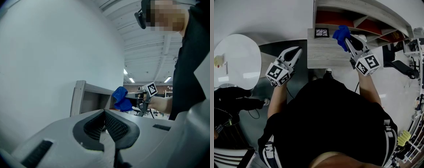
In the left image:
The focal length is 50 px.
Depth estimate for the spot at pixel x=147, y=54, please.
168.8cm
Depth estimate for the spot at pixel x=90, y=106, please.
50.6cm
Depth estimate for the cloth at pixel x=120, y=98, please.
24.8cm
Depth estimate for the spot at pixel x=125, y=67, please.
305.5cm
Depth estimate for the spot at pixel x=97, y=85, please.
58.3cm
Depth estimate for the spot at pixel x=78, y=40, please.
38.8cm
